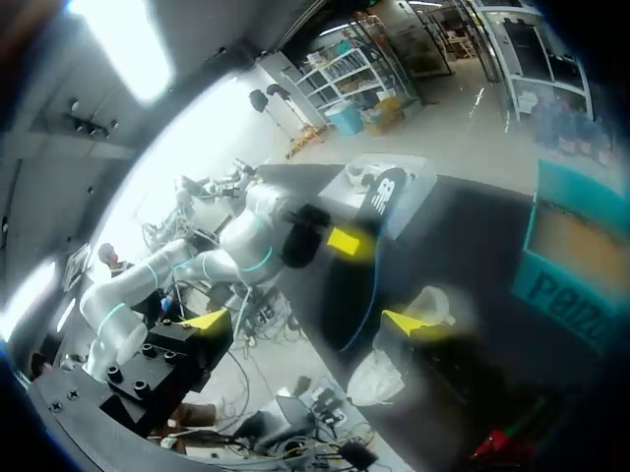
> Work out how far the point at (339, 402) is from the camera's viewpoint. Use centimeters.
About 86.5 cm
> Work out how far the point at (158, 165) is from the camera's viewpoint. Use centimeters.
About 324.6 cm
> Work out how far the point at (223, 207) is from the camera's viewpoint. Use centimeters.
About 436.4 cm
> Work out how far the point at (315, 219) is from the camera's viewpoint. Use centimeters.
About 33.2 cm
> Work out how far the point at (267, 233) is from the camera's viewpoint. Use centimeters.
About 46.6 cm
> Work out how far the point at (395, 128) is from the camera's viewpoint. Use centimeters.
About 272.3 cm
